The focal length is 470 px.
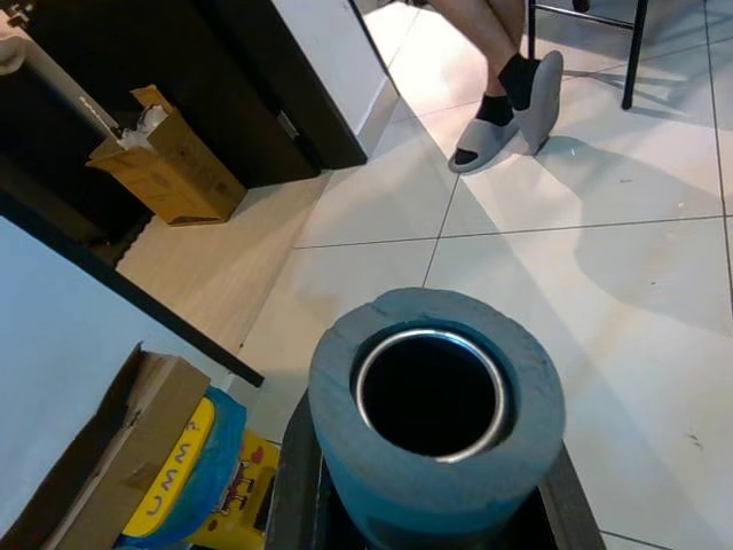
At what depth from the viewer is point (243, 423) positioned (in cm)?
83.2

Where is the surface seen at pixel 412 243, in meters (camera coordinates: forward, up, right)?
(1.228, 0.065, 0.121)

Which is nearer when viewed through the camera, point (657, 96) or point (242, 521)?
point (242, 521)

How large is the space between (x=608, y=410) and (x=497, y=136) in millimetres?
812

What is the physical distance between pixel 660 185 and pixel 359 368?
3.698 ft

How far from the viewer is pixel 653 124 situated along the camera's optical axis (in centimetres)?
108.7

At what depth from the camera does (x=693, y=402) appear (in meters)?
0.717

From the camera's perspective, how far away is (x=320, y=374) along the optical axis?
6.2 centimetres

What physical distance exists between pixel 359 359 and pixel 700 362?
0.891 metres

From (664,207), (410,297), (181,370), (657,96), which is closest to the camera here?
(410,297)

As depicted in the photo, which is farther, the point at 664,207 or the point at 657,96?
the point at 657,96

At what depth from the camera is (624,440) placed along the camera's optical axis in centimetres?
72.3

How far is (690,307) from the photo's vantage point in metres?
0.810

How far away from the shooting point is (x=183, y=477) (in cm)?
73.4

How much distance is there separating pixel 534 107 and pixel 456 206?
0.307 meters

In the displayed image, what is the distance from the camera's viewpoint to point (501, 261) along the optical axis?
41.46 inches

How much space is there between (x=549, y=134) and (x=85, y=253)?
114.4 centimetres

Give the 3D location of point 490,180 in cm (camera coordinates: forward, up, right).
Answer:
(124.5, 23.7, 33.4)

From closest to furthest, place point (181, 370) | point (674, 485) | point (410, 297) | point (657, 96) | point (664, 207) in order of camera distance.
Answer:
point (410, 297) < point (674, 485) < point (181, 370) < point (664, 207) < point (657, 96)

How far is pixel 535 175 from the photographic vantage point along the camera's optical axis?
1.174 meters

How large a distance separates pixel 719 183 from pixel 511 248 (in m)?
0.418

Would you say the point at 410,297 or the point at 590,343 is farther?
the point at 590,343

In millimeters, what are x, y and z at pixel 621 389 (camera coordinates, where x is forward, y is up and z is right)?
(775, -206, 431)
